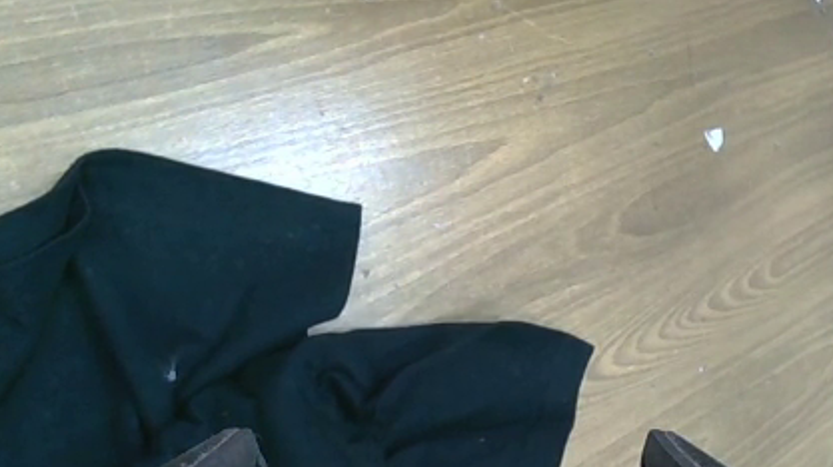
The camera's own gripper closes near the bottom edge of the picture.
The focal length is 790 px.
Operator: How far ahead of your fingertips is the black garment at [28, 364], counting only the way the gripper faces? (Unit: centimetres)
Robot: 9.6 cm
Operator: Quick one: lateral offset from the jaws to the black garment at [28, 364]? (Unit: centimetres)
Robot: 15.8 cm left
